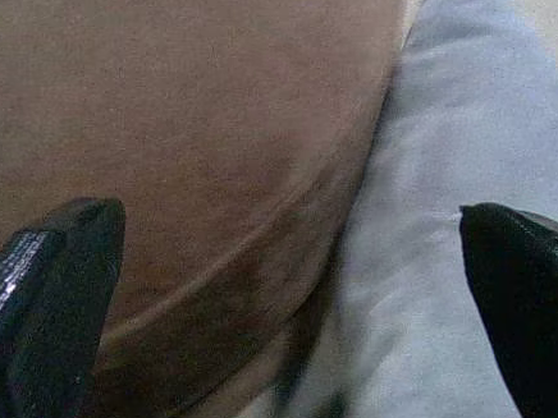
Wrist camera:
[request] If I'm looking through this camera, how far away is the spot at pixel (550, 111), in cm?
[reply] 23.2 centimetres
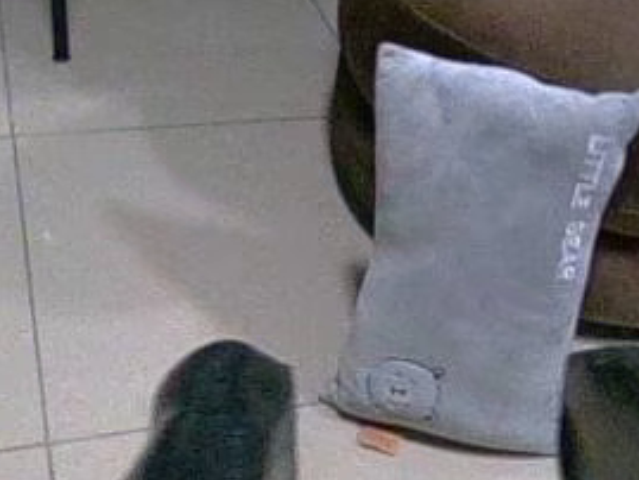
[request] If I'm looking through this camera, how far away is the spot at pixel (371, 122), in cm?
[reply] 117.9 centimetres
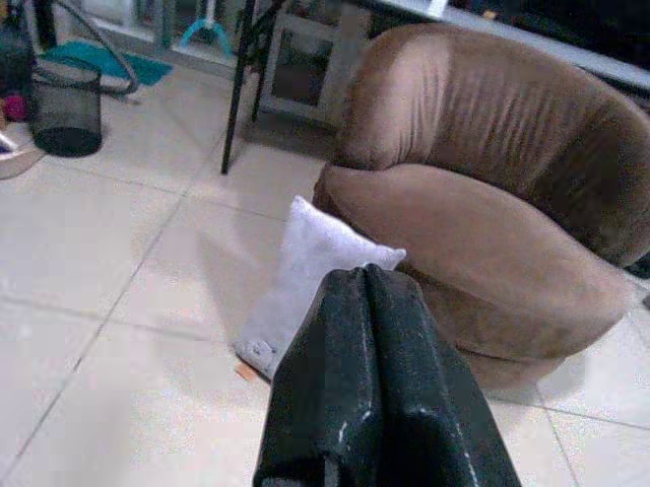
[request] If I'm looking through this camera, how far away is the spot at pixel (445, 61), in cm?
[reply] 105.4 centimetres
